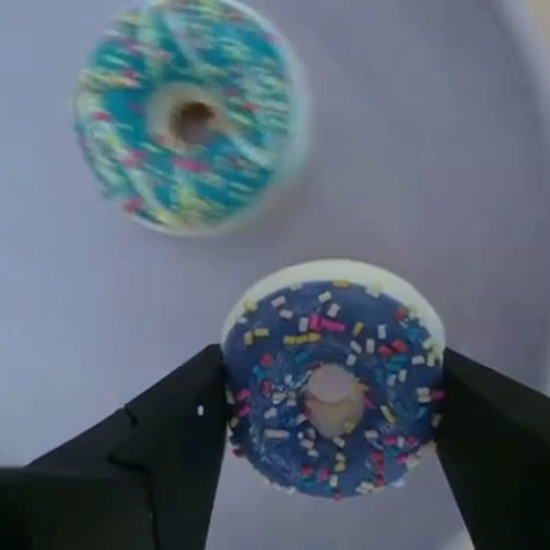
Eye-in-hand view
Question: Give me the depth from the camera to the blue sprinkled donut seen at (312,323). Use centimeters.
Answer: 8.6 cm

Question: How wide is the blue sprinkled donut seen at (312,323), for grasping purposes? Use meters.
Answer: 0.038 m

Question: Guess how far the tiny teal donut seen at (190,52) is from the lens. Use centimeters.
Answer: 9.8 cm

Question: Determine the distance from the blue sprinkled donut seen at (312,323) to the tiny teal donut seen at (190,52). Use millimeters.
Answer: 58 mm

